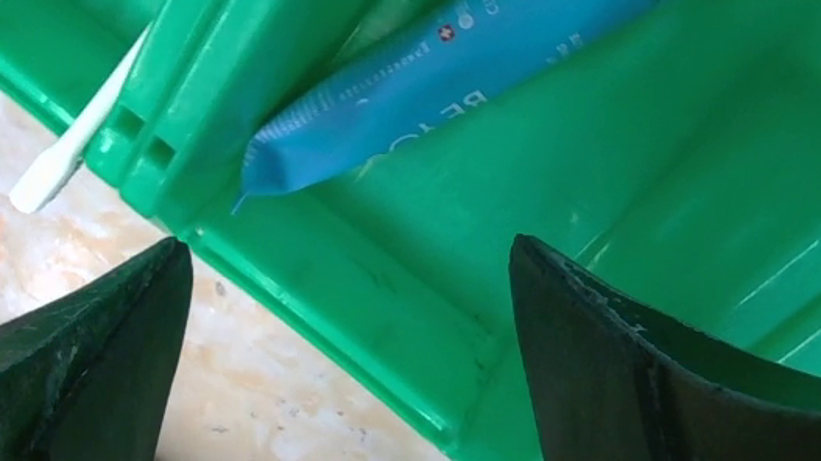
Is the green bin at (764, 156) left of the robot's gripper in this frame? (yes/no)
no

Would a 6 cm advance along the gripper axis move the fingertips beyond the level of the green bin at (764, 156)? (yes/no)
yes

